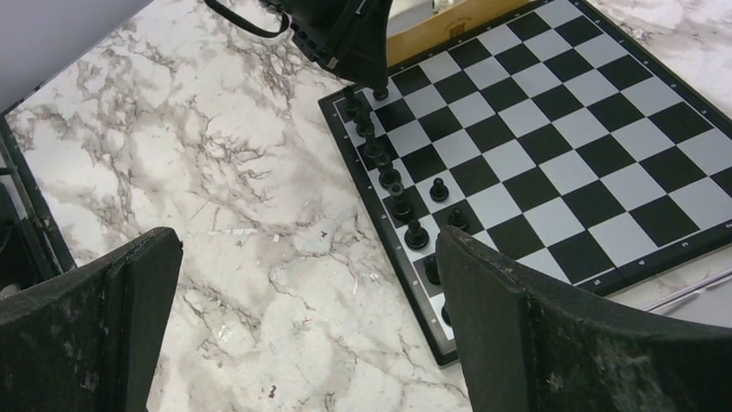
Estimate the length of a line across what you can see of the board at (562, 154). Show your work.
Real size ~ 28.1 cm
Endpoints: (381, 238), (696, 93)
Size in the image = sqrt((696 - 381)**2 + (238 - 93)**2) = 347 px
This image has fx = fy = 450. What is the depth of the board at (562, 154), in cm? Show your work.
Depth = focal length * real size / size in the image = 450 * 28.1 / 347 = 36.4 cm
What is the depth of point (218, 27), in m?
0.614
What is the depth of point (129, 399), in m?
0.111
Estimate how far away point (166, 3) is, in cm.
68.4
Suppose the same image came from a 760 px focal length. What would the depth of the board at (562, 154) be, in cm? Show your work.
Depth = focal length * real size / size in the image = 760 * 28.1 / 347 = 61.5 cm
